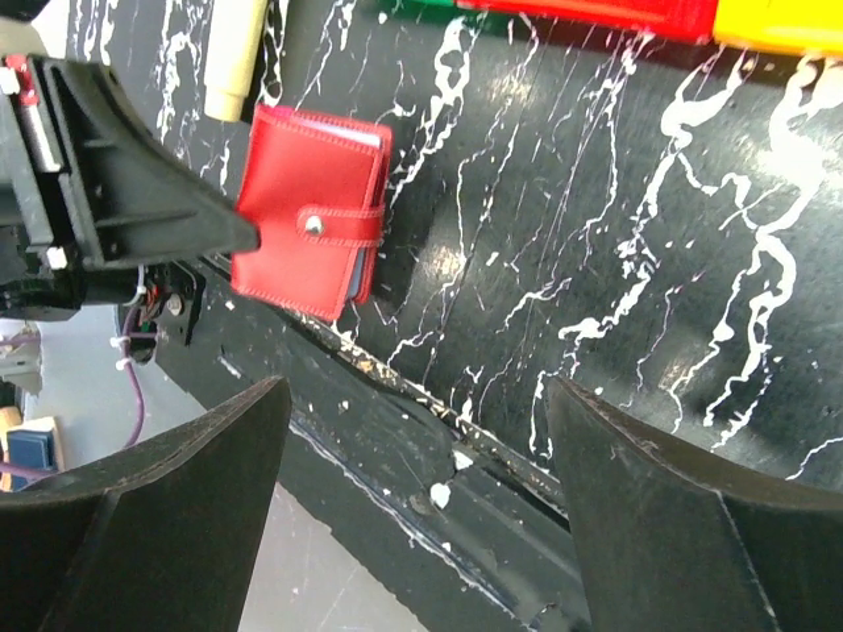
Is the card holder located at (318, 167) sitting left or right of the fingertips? Left
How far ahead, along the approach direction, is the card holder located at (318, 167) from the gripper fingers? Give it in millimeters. 149 millimeters
